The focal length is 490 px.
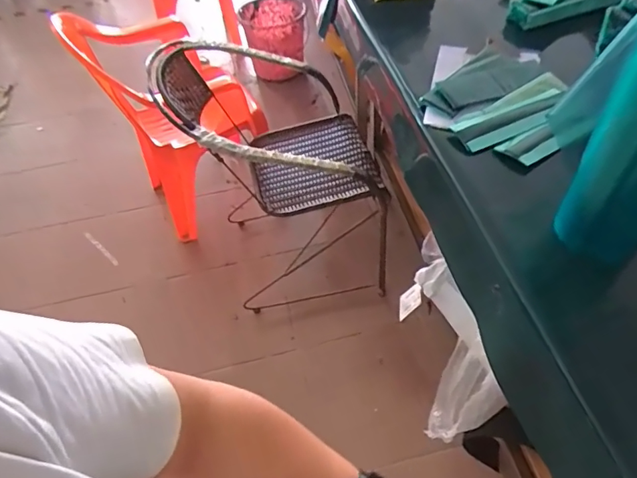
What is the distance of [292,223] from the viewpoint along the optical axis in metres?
1.73

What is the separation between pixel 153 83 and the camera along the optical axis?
4.040 ft

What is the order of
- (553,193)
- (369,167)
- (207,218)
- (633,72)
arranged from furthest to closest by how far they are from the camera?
(207,218)
(369,167)
(553,193)
(633,72)

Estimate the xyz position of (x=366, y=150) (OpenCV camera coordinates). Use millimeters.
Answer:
(145, -266, 1487)

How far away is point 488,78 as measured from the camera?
1.03 meters

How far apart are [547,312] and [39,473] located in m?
0.80

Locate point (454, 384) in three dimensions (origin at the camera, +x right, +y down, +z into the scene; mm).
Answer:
(334, 357, 1207)

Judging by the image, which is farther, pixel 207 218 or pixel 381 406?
pixel 207 218

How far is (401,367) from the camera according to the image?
147.5 centimetres

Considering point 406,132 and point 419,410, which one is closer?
point 406,132

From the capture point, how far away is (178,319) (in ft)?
5.67

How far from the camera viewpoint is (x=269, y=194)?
1457mm

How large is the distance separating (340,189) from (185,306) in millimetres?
748

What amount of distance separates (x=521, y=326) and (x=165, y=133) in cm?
136.1

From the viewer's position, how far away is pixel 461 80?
40.85 inches

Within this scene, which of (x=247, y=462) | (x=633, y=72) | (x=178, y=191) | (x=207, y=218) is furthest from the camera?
(x=207, y=218)

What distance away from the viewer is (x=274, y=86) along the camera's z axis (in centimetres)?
245.7

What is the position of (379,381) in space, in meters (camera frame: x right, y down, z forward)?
(0.182, 0.425, 1.463)

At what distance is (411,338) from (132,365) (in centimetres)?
126.2

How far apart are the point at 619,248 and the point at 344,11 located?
1.00 m

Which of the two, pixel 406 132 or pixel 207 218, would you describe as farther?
pixel 207 218

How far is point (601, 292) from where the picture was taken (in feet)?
2.58

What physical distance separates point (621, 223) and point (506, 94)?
1.335 ft
